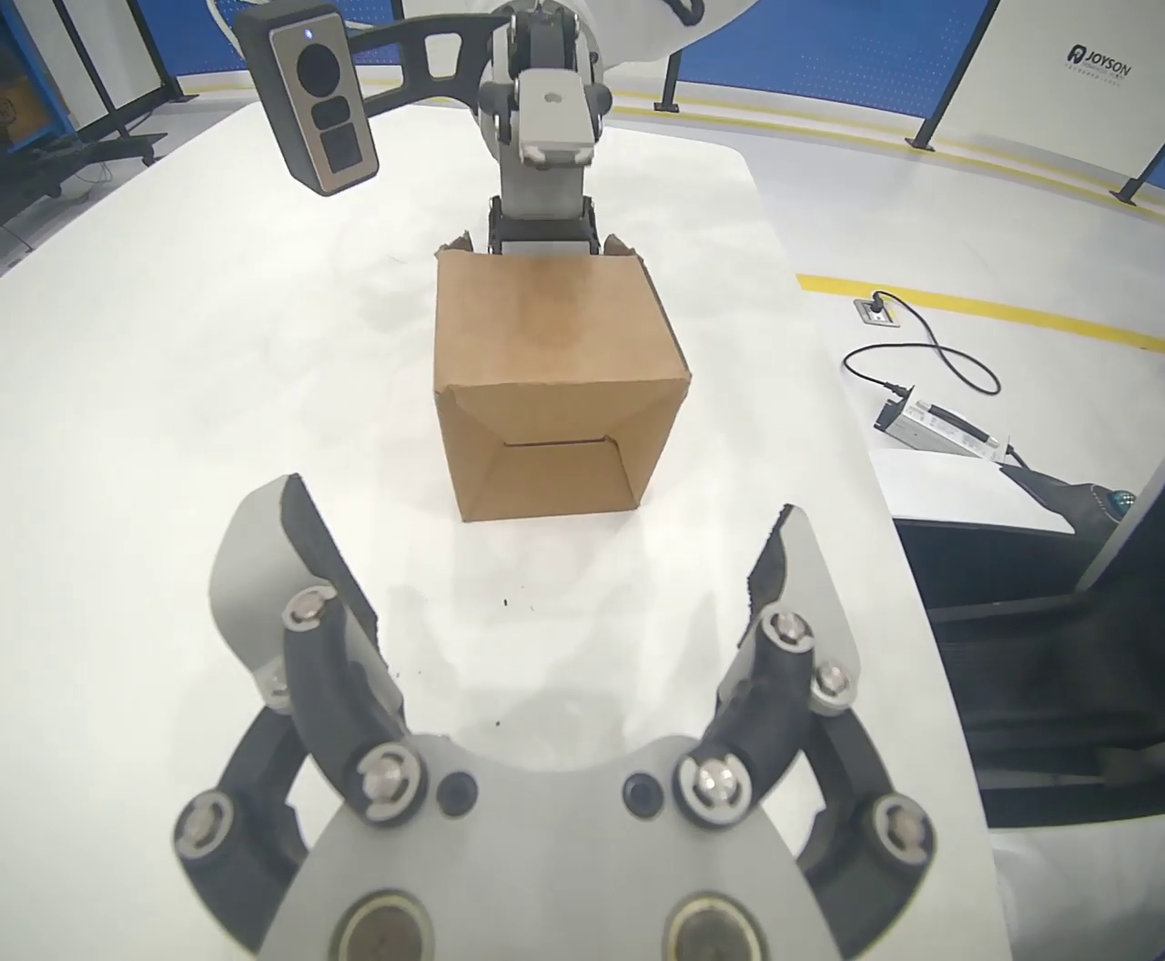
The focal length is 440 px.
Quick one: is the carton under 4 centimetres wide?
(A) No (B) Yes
A
